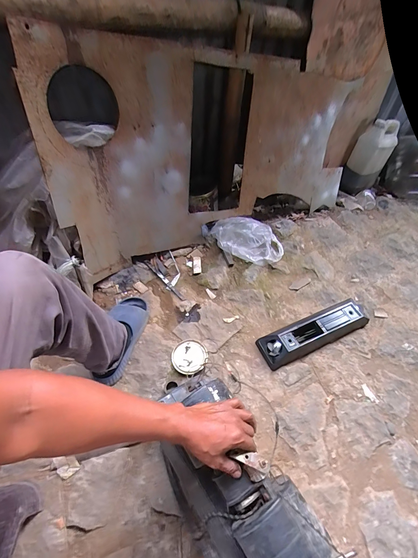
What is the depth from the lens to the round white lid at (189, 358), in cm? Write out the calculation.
Edges: (171, 357), (208, 357)
Real size parallel to the image plane ≈ 11.3 cm
Apparent size = 208 − 171 = 37 px
Focal length ≈ 280 px
Depth = focal length × real size ÷ apparent size = 280 × 11.3 ÷ 37 = 85.5 cm
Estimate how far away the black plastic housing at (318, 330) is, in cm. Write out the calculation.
Edges: (263, 356), (362, 308)
Real size parallel to the image plane ≈ 35.4 cm
Apparent size = √((362 − 263)² + (356 − 308)²) = 110 px
Depth = focal length × real size ÷ apparent size = 280 × 35.4 ÷ 110 = 90.1 cm
